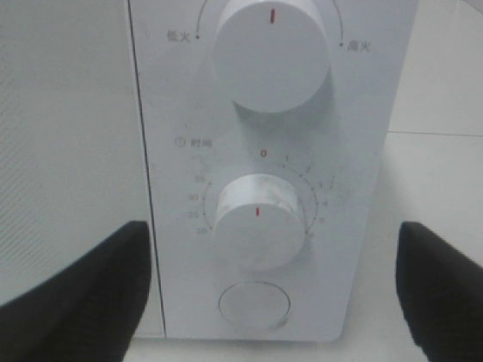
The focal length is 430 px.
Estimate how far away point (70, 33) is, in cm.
14.5
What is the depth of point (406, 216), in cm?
35.2
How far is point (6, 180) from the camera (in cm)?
17.6
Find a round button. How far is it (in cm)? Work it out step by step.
Pixel: (253, 304)
Edges: (219, 306), (289, 306)
Size in pixels = 289 - 219 = 70 px
Actual size ≈ 3.5 cm
Depth = focal length · actual size / size in pixels = 430 · 3.5 / 70 = 21.5 cm
